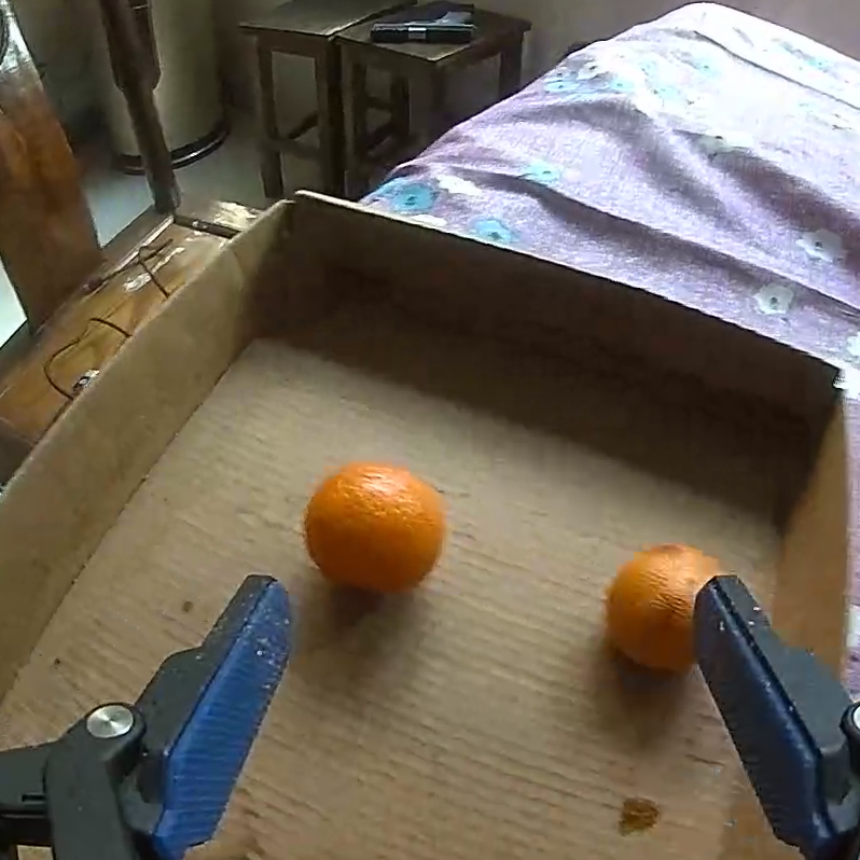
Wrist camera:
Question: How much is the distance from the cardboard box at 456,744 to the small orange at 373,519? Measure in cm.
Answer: Close to 6.1 cm.

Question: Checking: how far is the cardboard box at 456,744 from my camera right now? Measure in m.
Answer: Roughly 0.151 m from the viewpoint.

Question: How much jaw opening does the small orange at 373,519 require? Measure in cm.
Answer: About 3.5 cm, judging by the image.

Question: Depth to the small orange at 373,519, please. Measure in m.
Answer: Close to 0.153 m.

